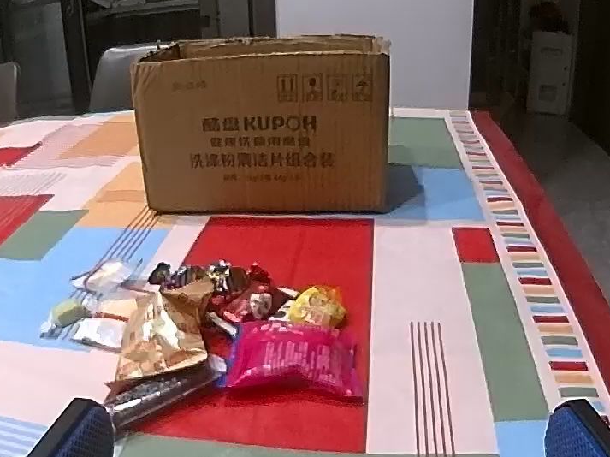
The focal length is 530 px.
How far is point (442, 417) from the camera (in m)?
0.283
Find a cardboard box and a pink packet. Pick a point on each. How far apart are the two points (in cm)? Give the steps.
Cardboard box: pixel (243, 124), depth ~ 45.7 cm
Pink packet: pixel (271, 352), depth ~ 29.8 cm
Difference across the image ~ 17.4 cm
Depth difference = 45.7 - 29.8 = 15.9 cm
Straight-line distance = sqrt(difference across the image**2 + depth difference**2) = sqrt(17.4**2 + 15.9**2) = 23.6 cm
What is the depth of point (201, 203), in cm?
50.0
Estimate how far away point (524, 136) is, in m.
3.030
